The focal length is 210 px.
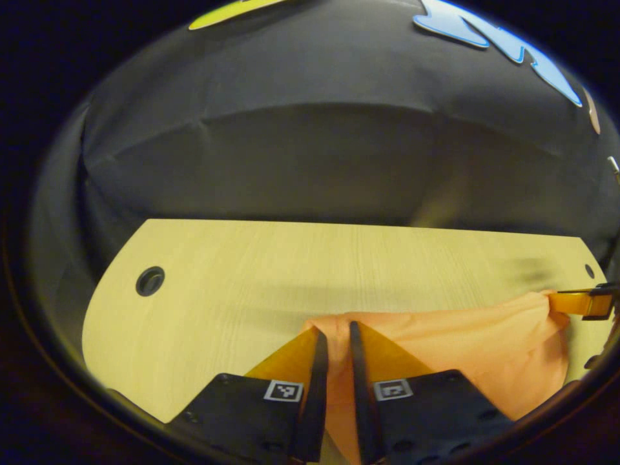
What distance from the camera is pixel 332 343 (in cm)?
11.2

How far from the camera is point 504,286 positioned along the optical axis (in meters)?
0.18

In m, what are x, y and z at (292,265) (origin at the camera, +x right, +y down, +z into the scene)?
(-0.022, 0.045, 0.250)

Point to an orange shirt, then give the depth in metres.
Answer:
(475, 349), 0.119 metres

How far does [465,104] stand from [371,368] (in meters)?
0.34

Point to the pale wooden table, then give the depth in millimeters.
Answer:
[236,271], 244 millimeters

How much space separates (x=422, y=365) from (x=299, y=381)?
5.8cm

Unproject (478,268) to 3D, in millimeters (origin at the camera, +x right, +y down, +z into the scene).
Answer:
(235, 59, 216)

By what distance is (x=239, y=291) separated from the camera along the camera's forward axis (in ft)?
0.72

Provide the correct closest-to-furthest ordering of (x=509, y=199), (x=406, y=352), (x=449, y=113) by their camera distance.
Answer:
1. (x=406, y=352)
2. (x=449, y=113)
3. (x=509, y=199)

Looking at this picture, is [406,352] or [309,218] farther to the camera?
[309,218]

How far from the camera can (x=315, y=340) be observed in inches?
4.50

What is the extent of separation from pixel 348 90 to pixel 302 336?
29.1 centimetres

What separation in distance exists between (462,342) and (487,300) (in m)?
0.09

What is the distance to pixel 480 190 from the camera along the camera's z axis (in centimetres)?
24.1

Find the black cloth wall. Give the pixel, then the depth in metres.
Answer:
[340, 142], 0.242 metres

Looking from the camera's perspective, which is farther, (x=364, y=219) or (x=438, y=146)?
(x=364, y=219)

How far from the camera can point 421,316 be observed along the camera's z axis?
0.538 feet

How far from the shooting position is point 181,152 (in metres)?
0.27

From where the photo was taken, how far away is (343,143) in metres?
0.24
